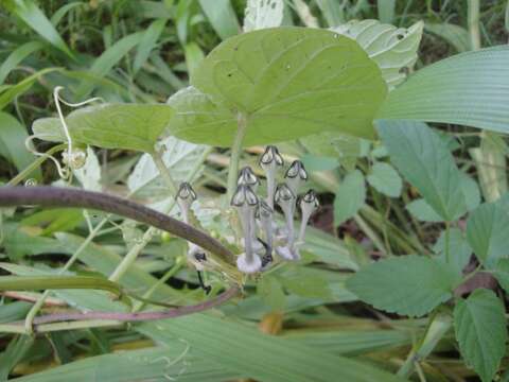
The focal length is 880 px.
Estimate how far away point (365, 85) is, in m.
0.256
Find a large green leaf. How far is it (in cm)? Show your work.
Location: (279, 88)
Opposite edges: (169, 103), (379, 75)
Span in the image = sqrt((379 - 169)^2 + (103 - 75)^2) = 212 px
Physical span ≈ 6.2 cm
Depth = focal length * physical span / span in the image = 880 * 6.2 / 212 = 25.7 cm
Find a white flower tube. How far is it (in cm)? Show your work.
Location: (247, 220)
Opposite edges: (243, 185), (250, 273)
Span in the image = sqrt((250 - 243)^2 + (273 - 185)^2) = 88 px
Physical span ≈ 2.3 cm
Depth = focal length * physical span / span in the image = 880 * 2.3 / 88 = 23.0 cm
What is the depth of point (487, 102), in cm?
26.2
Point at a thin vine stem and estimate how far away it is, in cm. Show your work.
Location: (152, 229)
Opposite edges: (115, 280), (211, 148)
Span in the image = sqrt((211 - 115)^2 + (280 - 148)^2) = 163 px
Physical span ≈ 5.9 cm
Depth = focal length * physical span / span in the image = 880 * 5.9 / 163 = 31.9 cm
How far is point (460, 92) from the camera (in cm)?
26.7
